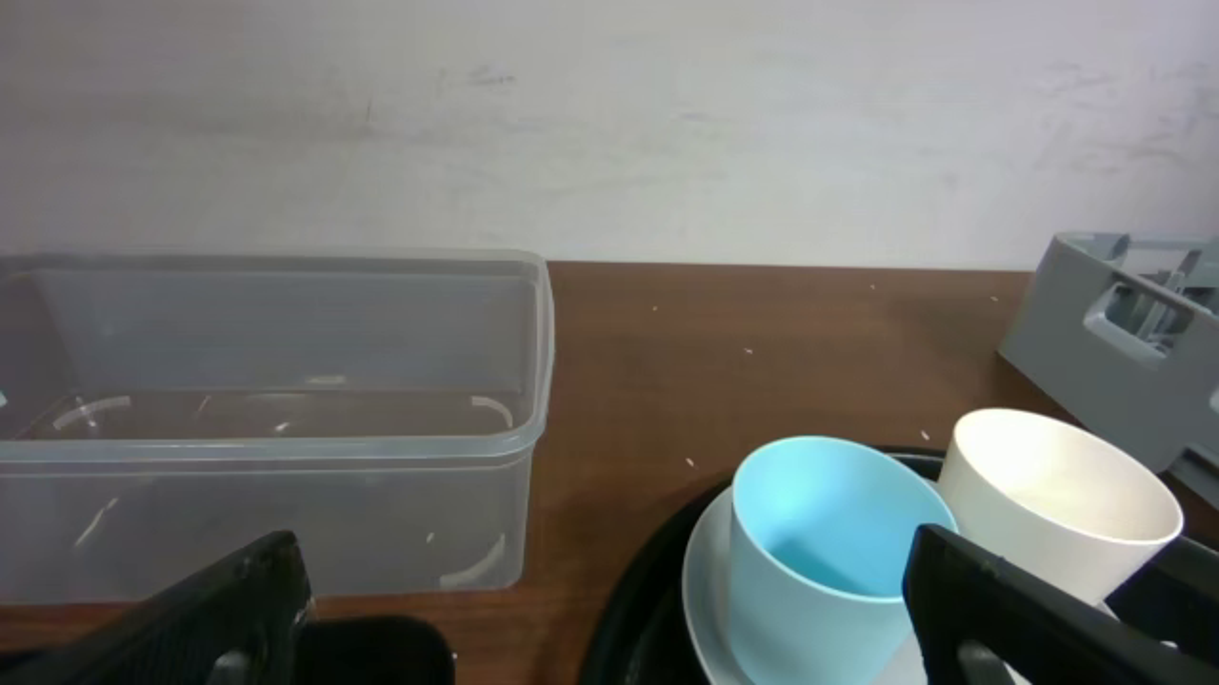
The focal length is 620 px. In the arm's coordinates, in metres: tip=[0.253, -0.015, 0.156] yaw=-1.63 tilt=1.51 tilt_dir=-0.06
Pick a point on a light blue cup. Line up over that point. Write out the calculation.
Light blue cup: pixel (831, 505)
Where the gripper would land: below the picture
Error right in the picture ≈ 0.097 m
Error up in the picture ≈ 0.121 m
Picture right, in the arm's axes = (cos(yaw), sin(yaw)) = (cos(-1.63), sin(-1.63)) = (-0.059, -0.998)
Picture up, in the arm's axes = (-sin(yaw), cos(yaw)) = (0.998, -0.059)
Move = error right × picture right + error up × picture up = 0.097 × (-0.059, -0.998) + 0.121 × (0.998, -0.059) = (0.115, -0.104) m
New position = tip + move = (0.253, -0.015) + (0.115, -0.104) = (0.368, -0.119) m
Length of the move = √(0.115² + (-0.104)²) = 0.155 m
Lined up already (within 0.02 m)? 0.155 ≥ 0.02, so no
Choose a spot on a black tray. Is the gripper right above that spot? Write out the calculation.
Black tray: pixel (1166, 602)
Where the gripper would land: below the picture
Error right in the picture ≈ 0.278 m
Error up in the picture ≈ 0.129 m
Picture right, in the arm's axes = (cos(yaw), sin(yaw)) = (cos(-1.63), sin(-1.63)) = (-0.059, -0.998)
Picture up, in the arm's axes = (-sin(yaw), cos(yaw)) = (0.998, -0.059)
Move = error right × picture right + error up × picture up = 0.278 × (-0.059, -0.998) + 0.129 × (0.998, -0.059) = (0.112, -0.285) m
New position = tip + move = (0.253, -0.015) + (0.112, -0.285) = (0.365, -0.300) m
Length of the move = √(0.112² + (-0.285)²) = 0.306 m
Lined up (within 0.02 m)? 0.306 ≥ 0.02, so no
